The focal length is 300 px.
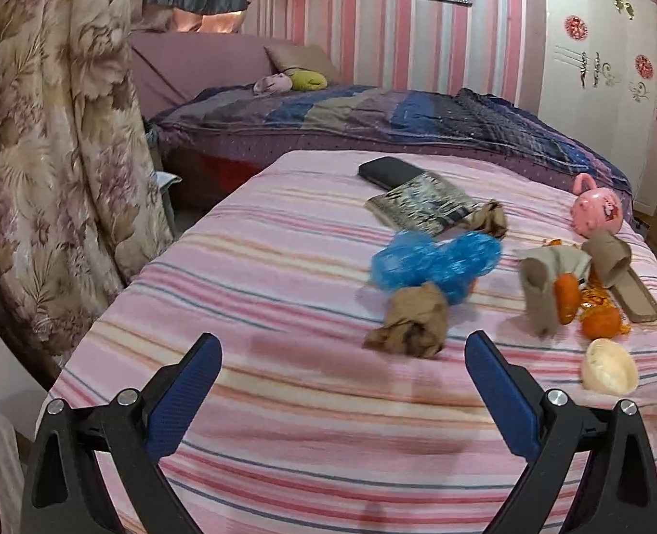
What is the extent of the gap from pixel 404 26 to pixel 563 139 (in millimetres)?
2002

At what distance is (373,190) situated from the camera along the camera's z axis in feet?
1.28

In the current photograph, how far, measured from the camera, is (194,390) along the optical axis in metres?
0.09

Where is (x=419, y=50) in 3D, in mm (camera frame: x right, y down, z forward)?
(798, -1932, 2063)

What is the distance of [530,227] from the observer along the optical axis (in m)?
0.33

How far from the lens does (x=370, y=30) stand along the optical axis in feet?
6.80

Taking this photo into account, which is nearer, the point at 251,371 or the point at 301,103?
the point at 251,371

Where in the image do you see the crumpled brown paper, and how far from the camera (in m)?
[412, 324], 0.176 m

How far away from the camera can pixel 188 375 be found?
0.276 feet

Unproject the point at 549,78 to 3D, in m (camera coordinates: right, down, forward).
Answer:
(1.577, -1.336, 1.363)

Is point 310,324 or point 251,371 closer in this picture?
point 251,371

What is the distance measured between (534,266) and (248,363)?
218 mm

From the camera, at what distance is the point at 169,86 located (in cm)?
121.5

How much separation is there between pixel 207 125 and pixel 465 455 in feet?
4.14

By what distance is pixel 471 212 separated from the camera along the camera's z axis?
0.31 m

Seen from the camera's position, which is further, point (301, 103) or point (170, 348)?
point (301, 103)

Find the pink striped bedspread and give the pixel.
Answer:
[294,428]

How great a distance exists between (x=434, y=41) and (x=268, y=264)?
2793 mm

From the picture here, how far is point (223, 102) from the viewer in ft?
3.97
